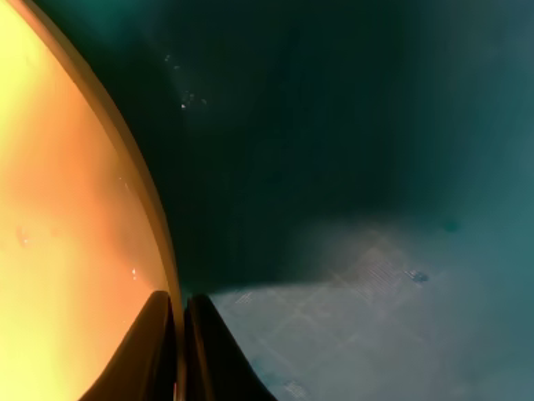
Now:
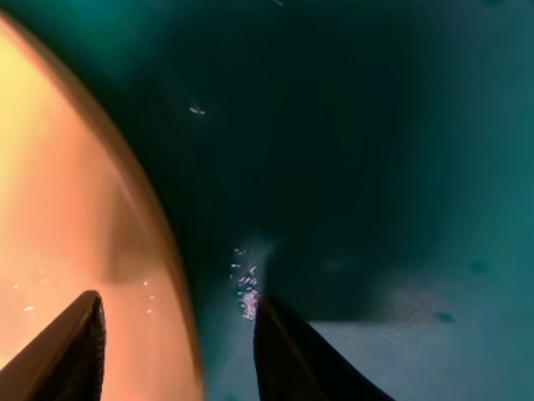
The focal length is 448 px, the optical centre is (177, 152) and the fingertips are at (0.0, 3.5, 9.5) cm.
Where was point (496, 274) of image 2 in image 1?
[469, 233]
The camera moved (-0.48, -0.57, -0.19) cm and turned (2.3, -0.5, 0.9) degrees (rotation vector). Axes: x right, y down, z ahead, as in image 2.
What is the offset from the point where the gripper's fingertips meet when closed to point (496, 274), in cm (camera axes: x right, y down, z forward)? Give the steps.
In image 1: (469, 233)
Lens distortion: small
With the camera's turn undone = (469, 233) rotated by (-2.3, 0.5, -0.9) degrees = (478, 248)
Shift in y = 248 - 274 = -26 px
Pixels from centre = 248 - 152 = 96 px
Depth = (focal length * move down - pixels from centre * move ahead) / shift = (448 * (-0.57) - 96 * (-0.19)) / (-26) = (-255.36 - (-18.24)) / (-26) = -237.12 / (-26) = 9.1 cm
Right of the camera = (x - centre x) * depth / focal length = (496 - 177) * 9.1 / 448 = 6.5 cm
Down from the camera = (y - centre y) * depth / focal length = (274 - 152) * 9.1 / 448 = 2.5 cm
Offset = (right, down, depth) - fingertips = (6.5, 2.5, 9.1) - (0.0, 3.5, 9.5) = (6.5, -1.0, -0.4) cm
Between the fingers? no
